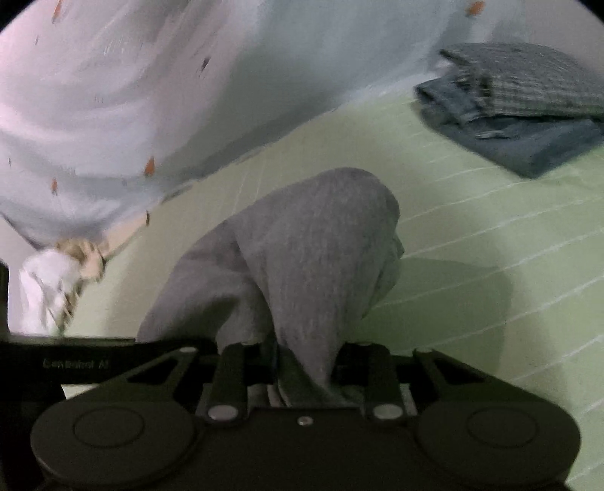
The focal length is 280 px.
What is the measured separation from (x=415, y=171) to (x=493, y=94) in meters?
0.162

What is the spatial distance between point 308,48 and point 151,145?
1.412 feet

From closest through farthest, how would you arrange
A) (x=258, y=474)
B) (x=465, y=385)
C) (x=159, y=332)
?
1. (x=258, y=474)
2. (x=465, y=385)
3. (x=159, y=332)

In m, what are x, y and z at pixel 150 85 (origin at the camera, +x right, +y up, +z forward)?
(-0.361, 0.401, 0.474)

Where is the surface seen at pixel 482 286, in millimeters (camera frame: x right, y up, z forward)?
(148, -21, 205)

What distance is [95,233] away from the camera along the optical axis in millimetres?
799

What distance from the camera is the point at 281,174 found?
0.482 m

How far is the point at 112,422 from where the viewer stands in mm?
42

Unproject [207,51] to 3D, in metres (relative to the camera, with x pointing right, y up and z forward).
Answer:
(-0.200, 0.417, 0.418)

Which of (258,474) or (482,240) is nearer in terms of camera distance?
(258,474)

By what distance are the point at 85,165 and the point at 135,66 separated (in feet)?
1.082

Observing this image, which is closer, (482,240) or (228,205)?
(482,240)

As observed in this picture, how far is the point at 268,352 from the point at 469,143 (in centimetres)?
37.2

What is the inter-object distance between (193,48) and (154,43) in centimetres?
11.1

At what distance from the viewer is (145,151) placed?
0.581m

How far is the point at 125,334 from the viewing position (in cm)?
39.7

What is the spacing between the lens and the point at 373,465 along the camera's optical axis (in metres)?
0.040

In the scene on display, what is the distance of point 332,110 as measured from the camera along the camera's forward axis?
558 millimetres

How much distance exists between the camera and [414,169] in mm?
339

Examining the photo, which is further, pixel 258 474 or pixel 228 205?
pixel 228 205

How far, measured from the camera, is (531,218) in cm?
21.5

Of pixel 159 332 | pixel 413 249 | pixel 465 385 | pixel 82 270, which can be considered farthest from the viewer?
pixel 82 270

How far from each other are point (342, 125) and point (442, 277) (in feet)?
1.313
